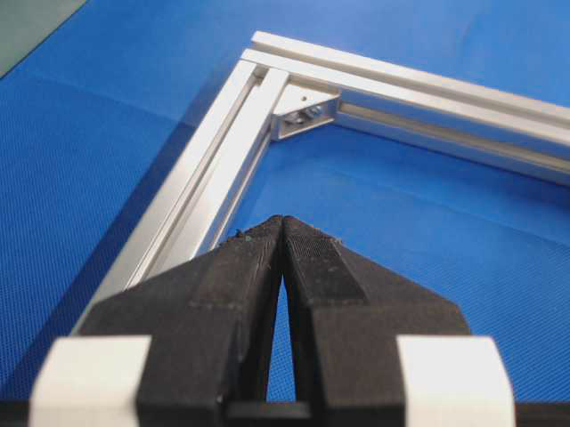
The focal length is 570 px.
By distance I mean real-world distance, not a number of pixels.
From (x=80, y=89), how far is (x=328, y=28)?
0.138 m

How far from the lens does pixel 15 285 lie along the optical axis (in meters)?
0.208

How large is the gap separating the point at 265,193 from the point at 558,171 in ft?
0.421

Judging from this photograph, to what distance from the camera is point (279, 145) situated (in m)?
0.259

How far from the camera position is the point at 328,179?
24.9cm

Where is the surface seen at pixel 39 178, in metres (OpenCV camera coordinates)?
(-0.099, -0.013, 0.239)

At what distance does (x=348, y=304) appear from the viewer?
0.260 ft

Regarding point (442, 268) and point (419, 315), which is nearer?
point (419, 315)

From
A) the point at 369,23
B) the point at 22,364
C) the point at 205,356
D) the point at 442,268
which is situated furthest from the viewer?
the point at 369,23

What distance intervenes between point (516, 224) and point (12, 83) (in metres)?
0.242

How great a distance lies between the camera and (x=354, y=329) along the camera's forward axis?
71 millimetres

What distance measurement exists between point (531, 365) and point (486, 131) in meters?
0.101

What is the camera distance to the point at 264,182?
0.804 ft

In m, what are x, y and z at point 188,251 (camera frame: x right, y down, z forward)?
(-0.030, 0.015, 0.200)

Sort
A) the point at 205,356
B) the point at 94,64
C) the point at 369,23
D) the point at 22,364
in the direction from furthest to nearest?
the point at 369,23 > the point at 94,64 > the point at 22,364 > the point at 205,356

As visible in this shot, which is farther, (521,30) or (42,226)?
(521,30)

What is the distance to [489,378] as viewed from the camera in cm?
6.4

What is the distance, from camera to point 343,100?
0.260 metres

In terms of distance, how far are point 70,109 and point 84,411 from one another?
22.6 cm

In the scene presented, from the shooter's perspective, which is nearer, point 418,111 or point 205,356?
point 205,356

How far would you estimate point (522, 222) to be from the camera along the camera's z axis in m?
0.241

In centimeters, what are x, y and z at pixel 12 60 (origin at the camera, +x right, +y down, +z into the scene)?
(-13.1, -7.5, 28.3)

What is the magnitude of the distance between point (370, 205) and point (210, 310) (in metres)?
0.173
